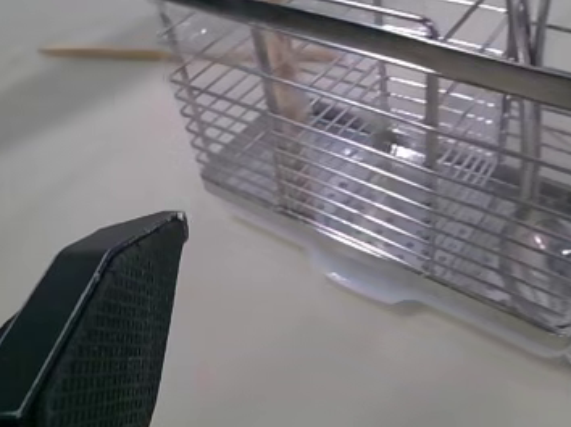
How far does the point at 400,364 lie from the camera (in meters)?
0.26

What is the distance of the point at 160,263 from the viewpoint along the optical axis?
0.299ft

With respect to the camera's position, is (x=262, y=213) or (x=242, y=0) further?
(x=262, y=213)

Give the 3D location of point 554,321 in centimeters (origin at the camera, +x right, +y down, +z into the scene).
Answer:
(10.9, 4.4, 25.6)

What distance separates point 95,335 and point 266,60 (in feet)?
0.64

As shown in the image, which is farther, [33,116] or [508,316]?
[33,116]

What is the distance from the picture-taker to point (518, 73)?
17.5 centimetres

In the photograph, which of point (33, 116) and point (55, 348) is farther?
point (33, 116)

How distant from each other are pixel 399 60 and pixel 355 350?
0.13 metres

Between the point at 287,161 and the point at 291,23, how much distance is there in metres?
0.10

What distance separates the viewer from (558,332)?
0.827ft

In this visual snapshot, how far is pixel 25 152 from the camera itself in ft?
1.32

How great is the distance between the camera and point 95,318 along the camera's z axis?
7.0cm

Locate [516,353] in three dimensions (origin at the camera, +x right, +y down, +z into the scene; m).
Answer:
(0.094, 0.057, 0.257)

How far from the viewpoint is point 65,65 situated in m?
0.47

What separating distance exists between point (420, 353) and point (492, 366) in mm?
29

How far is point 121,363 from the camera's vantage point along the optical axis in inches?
2.99

